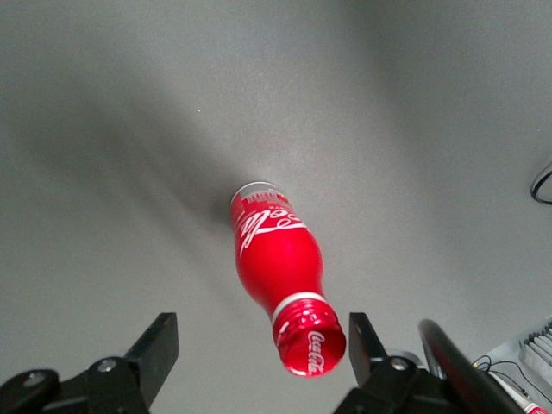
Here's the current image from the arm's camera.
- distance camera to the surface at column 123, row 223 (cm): 26.9
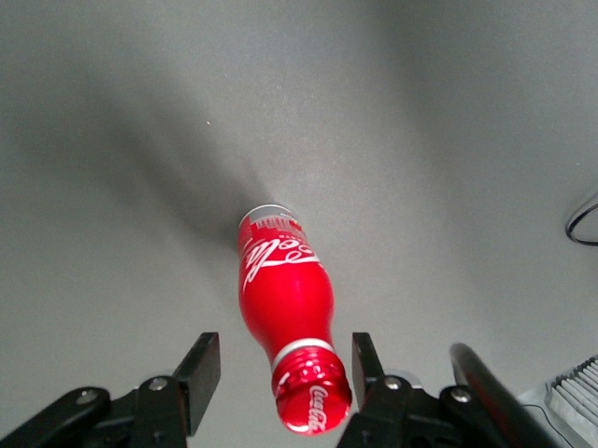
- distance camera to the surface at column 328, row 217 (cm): 29.4
